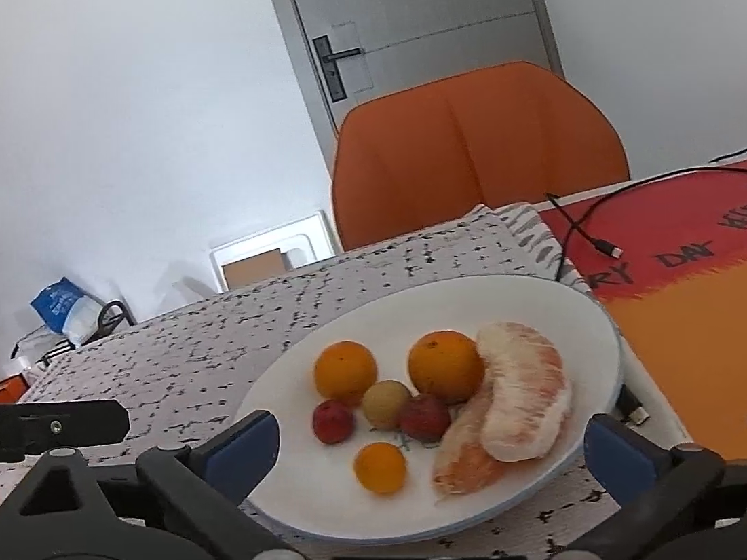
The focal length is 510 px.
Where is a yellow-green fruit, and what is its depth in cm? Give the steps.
Location: (387, 404)
Edge pixels: (372, 427), (394, 380)
Apparent size = sqrt((394 - 372)^2 + (427 - 380)^2) = 52 px
Actual size ≈ 2.8 cm
Distance from the camera = focal length * actual size / apparent size = 510 * 2.8 / 52 = 27.5 cm
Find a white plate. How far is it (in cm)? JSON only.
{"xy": [306, 370], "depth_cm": 31.2}
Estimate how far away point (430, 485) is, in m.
0.227
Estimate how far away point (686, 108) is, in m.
0.974
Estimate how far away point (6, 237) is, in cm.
167.3
